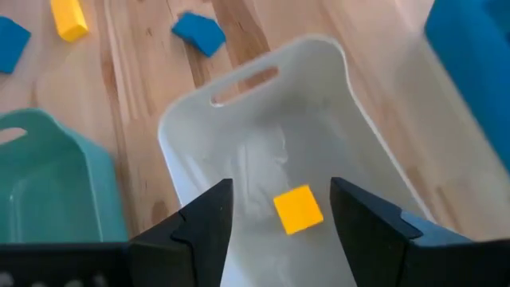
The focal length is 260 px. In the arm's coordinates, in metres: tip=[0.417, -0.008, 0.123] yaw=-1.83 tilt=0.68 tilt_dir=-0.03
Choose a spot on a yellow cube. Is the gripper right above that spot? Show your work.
Yellow cube: pixel (299, 209)
Going straight down, the gripper lands at: (295, 205)
Gap right in the image: about 0.002 m
Gap up in the image: about -0.004 m
Image right, in the arm's axes = (cos(yaw), sin(yaw)) = (cos(-1.83), sin(-1.83)) = (-0.256, -0.967)
Image up, in the arm's axes = (-sin(yaw), cos(yaw)) = (0.967, -0.256)
Move = gap right * image right + gap up * image up = 0.002 * (-0.256, -0.967) + (-0.004) * (0.967, -0.256) = (-0.004, -0.001) m
Target = tip + move = (0.417, -0.008) + (-0.004, -0.001) = (0.413, -0.009) m
Distance to move = sqrt((-0.004)^2 + (-0.001)^2) = 0.004 m
Lined up (within 0.02 m)? 0.004 < 0.02, so yes
